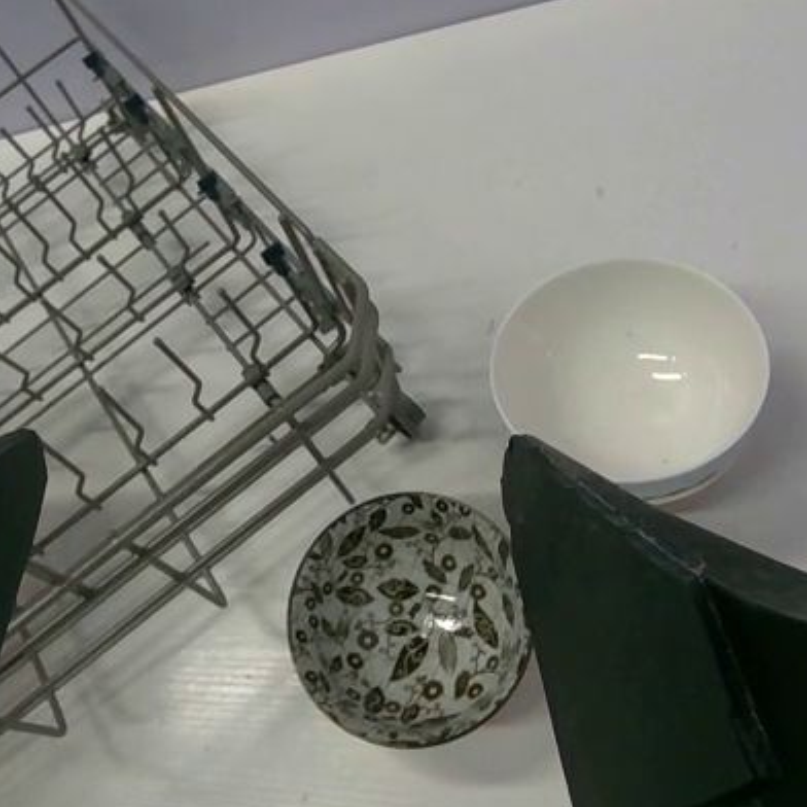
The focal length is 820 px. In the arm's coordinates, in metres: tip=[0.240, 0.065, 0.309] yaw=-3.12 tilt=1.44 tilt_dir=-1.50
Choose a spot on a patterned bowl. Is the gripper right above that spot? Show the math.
Patterned bowl: at (410, 643)
Where the gripper would land: (493, 690)
Error right in the picture ~ -0.043 m
Error up in the picture ~ 0.030 m
Picture right, in the arm's axes = (cos(yaw), sin(yaw)) = (cos(-3.12), sin(-3.12)) = (-1.000, -0.022)
Picture up, in the arm's axes = (-sin(yaw), cos(yaw)) = (0.022, -1.000)
Move = error right * picture right + error up * picture up = -0.043 * (-1.000, -0.022) + 0.030 * (0.022, -1.000) = (0.044, -0.029) m
Goal = tip + move = (0.240, 0.065) + (0.044, -0.029) = (0.284, 0.036) m
Length of the move = sqrt(0.044**2 + (-0.029)**2) = 0.053 m
Lined up (within 0.02 m)? 0.053 >= 0.02, so no
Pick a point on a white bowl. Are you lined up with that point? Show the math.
White bowl: at (630, 365)
Where the gripper would land: (493, 690)
Error right in the picture ~ 0.086 m
Error up in the picture ~ 0.146 m
Picture right, in the arm's axes = (cos(yaw), sin(yaw)) = (cos(-3.12), sin(-3.12)) = (-1.000, -0.022)
Picture up, in the arm's axes = (-sin(yaw), cos(yaw)) = (0.022, -1.000)
Move = error right * picture right + error up * picture up = 0.086 * (-1.000, -0.022) + 0.146 * (0.022, -1.000) = (-0.083, -0.148) m
Goal = tip + move = (0.240, 0.065) + (-0.083, -0.148) = (0.157, -0.083) m
Length of the move = sqrt((-0.083)**2 + (-0.148)**2) = 0.170 m
Lined up (within 0.02 m)? 0.170 >= 0.02, so no
